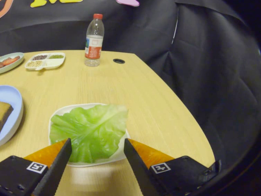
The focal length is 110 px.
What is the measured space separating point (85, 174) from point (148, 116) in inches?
7.79

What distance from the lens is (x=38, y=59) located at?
0.32 metres

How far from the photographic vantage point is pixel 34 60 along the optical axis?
306 millimetres

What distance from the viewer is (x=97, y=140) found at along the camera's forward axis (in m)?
0.15

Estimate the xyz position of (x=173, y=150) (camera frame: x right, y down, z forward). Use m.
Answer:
(0.099, 0.125, 0.198)

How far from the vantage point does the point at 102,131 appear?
16.5cm

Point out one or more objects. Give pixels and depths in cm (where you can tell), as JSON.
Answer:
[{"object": "green plate", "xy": [4, 63]}, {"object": "wooden table", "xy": [99, 82], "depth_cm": 32.3}, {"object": "pale blue plate", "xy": [11, 95], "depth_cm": 15.6}, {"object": "white tray", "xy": [66, 110], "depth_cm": 20.3}, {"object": "plastic water bottle", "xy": [93, 41]}, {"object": "large green leaf", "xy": [89, 131], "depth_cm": 15.8}]

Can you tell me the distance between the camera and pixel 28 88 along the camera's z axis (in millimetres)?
219

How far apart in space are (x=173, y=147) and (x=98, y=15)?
471 millimetres

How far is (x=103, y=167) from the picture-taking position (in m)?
0.14

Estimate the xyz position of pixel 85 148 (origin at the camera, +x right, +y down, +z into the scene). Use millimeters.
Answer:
(-60, 87, 139)

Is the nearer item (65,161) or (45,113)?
(65,161)

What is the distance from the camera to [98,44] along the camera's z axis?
1.111ft

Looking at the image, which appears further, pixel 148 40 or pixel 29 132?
pixel 148 40

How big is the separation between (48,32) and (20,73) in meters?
0.41

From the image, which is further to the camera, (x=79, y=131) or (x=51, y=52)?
(x=51, y=52)

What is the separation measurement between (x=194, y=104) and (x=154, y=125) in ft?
2.02

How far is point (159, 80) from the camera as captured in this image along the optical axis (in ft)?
1.40
